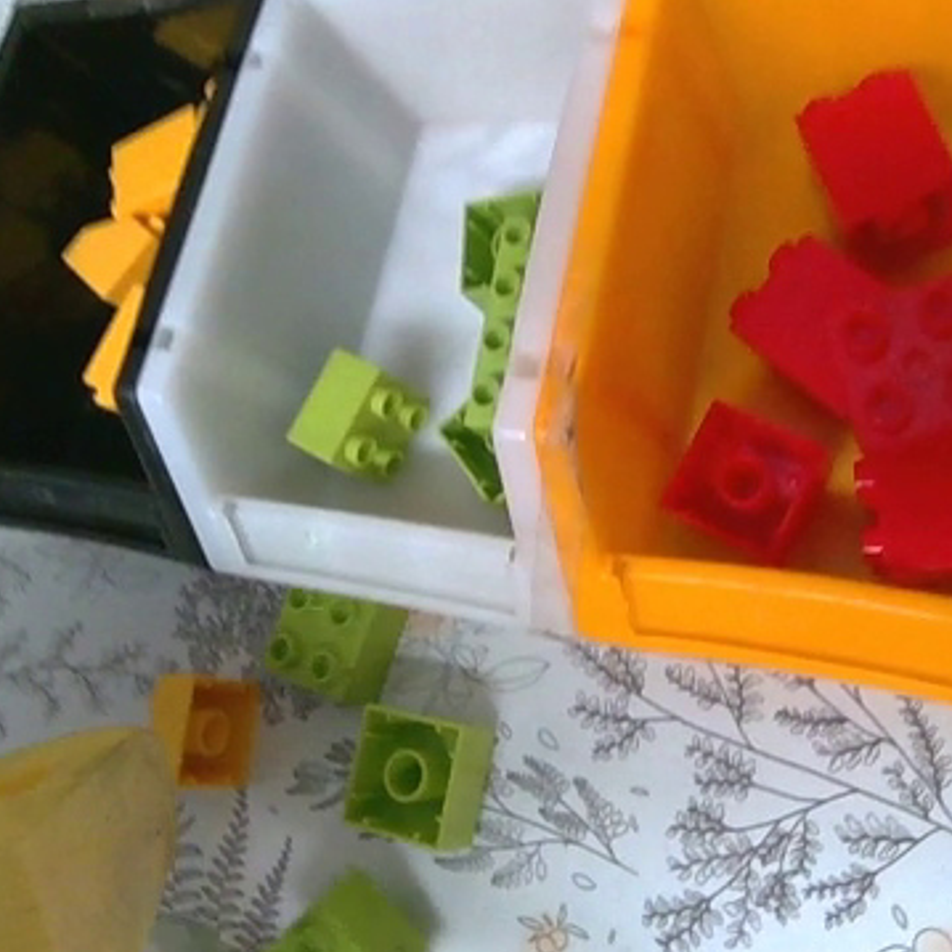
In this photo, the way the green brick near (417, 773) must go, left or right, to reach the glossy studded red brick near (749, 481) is right.
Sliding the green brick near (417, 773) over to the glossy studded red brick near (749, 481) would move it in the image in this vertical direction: up.
